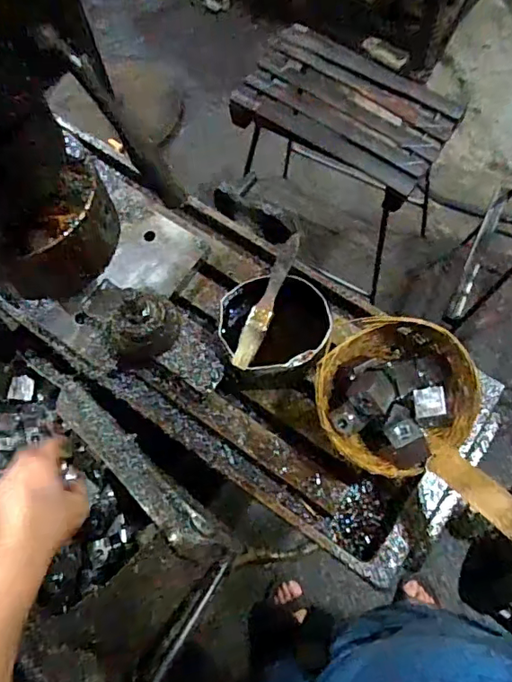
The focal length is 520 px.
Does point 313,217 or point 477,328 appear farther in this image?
point 313,217

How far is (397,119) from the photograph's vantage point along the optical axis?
993mm

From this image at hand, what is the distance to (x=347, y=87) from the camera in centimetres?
105.0

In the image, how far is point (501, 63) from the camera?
1.809 meters

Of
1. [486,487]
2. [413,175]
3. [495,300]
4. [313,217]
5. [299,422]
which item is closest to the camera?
[486,487]

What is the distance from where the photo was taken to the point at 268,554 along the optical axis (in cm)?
128.5

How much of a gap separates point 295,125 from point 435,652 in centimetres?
94.3

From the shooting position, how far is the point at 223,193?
84.8cm

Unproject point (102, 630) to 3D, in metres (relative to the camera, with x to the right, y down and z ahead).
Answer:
(-0.163, 0.308, 0.558)

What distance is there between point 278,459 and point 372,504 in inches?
4.05

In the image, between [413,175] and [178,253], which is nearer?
[178,253]

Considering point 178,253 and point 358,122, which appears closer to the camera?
point 178,253

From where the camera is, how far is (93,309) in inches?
21.49

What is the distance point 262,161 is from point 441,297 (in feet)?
2.242

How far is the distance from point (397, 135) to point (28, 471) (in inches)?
33.84

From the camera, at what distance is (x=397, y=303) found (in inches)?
60.10

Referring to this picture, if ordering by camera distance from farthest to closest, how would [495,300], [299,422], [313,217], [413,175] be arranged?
[313,217] → [495,300] → [413,175] → [299,422]

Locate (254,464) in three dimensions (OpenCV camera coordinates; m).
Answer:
(-0.001, 0.124, 0.526)

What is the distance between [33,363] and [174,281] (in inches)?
7.74

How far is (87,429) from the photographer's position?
514 millimetres

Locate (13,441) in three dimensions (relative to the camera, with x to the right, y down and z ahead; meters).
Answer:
(-0.297, 0.123, 0.642)

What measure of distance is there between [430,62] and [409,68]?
87 mm

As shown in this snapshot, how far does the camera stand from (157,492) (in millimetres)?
495
